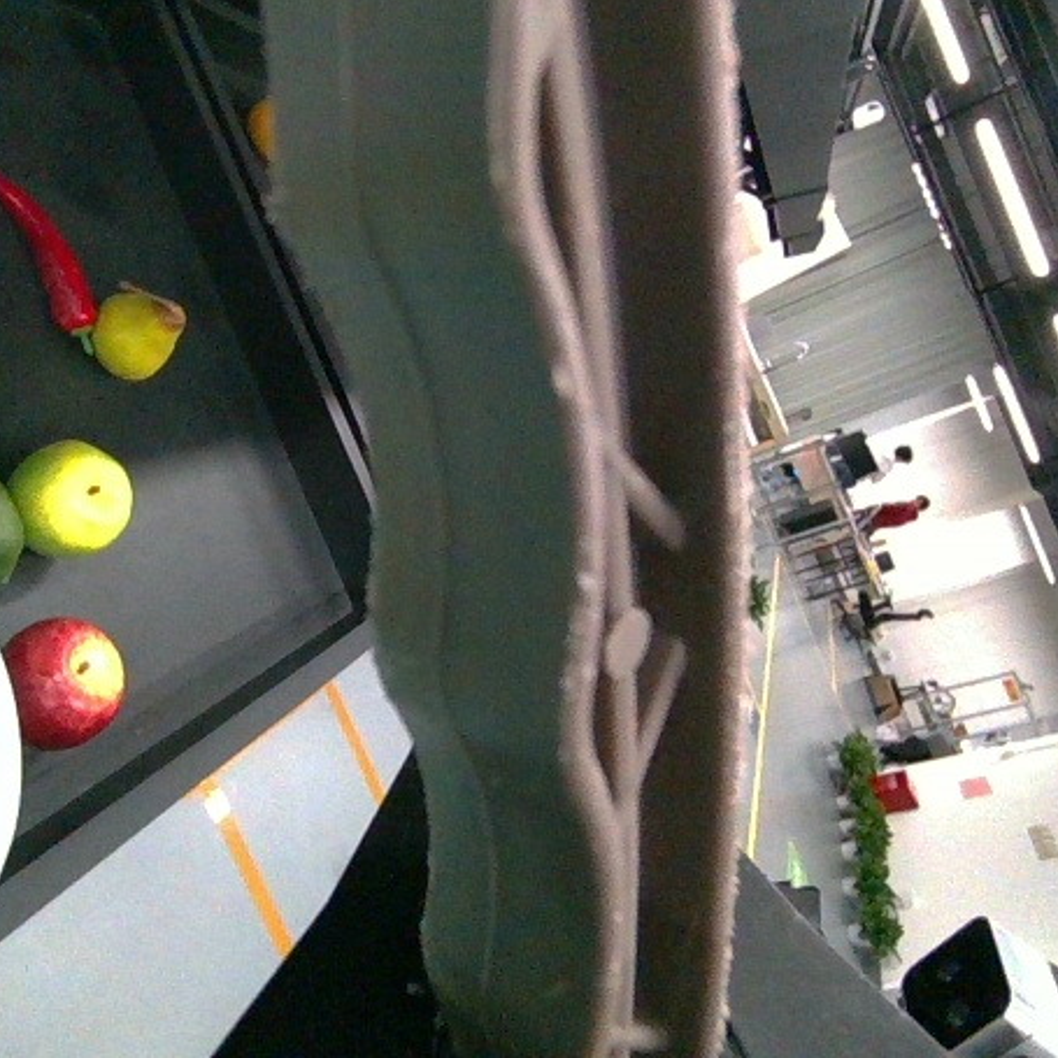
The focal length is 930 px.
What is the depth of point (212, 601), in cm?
76.7
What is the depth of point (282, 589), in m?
0.856
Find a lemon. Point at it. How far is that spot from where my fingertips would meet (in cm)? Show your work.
Where the fingertips would meet: pixel (513, 703), depth ≈ 10.2 cm
Lemon: pixel (138, 331), depth ≈ 72.1 cm
Ahead = object depth − fingertip depth = 72.1 − 10.2 = 61.9 cm
Right of the fingertips ≈ -23.8 cm
Down from the fingertips ≈ -15.9 cm
Total distance = √(ahead² + right² + down²) = √(61.9² + (-23.8)² + (-15.9)²) = 68.2 cm
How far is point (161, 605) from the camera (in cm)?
71.0
